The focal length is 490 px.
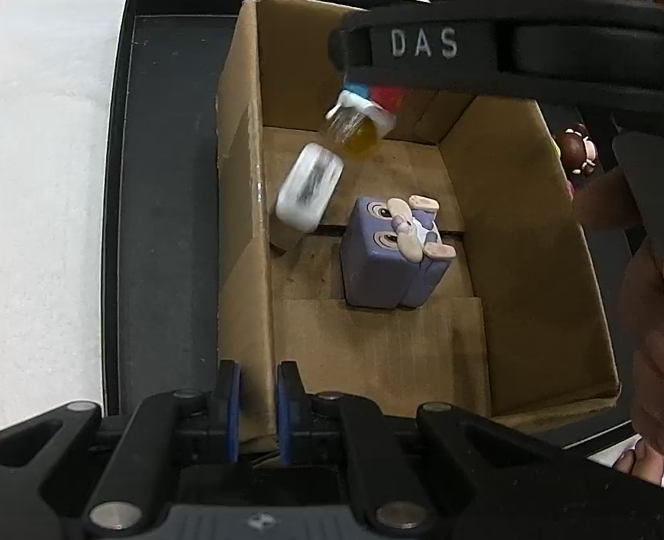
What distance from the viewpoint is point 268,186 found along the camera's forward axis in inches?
10.42

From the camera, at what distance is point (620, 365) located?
0.321 m

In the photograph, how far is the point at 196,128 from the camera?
0.919 ft

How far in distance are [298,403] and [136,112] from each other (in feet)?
0.773

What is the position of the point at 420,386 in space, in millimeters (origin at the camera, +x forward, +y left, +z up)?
(244, -46, -59)

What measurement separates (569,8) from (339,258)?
0.196 meters

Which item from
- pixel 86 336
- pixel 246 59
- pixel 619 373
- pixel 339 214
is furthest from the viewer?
pixel 619 373

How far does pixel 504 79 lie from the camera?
0.293 ft

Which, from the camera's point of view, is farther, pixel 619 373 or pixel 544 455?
pixel 619 373

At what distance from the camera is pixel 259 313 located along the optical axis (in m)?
0.144

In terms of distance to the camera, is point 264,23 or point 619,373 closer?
point 264,23

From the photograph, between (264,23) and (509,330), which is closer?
(264,23)

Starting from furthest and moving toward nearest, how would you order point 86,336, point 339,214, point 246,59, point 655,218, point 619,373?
point 619,373
point 339,214
point 86,336
point 246,59
point 655,218

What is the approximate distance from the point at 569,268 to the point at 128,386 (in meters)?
0.214

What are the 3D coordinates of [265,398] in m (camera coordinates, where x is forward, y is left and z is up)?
(0.133, 0.018, -0.036)

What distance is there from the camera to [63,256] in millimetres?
226

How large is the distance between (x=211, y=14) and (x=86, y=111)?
12.7cm

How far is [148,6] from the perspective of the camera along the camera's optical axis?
0.303 metres

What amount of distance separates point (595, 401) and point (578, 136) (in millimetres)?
255

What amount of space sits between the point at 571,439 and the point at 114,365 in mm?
275

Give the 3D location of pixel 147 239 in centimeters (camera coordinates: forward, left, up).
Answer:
(24.3, 9.6, 1.6)

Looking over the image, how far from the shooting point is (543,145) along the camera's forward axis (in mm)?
231

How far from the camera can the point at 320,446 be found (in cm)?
9.4
